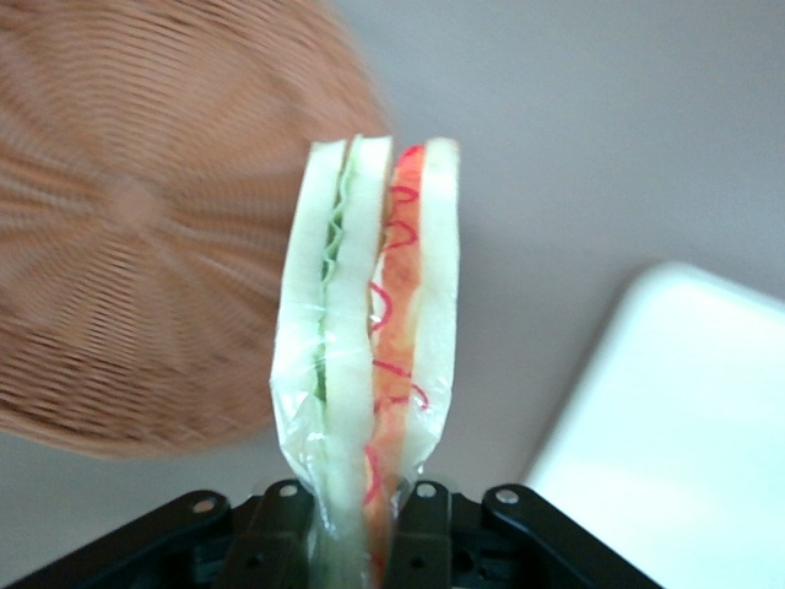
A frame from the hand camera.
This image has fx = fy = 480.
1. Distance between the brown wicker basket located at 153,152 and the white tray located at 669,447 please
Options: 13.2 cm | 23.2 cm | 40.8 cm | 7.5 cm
40.8 cm
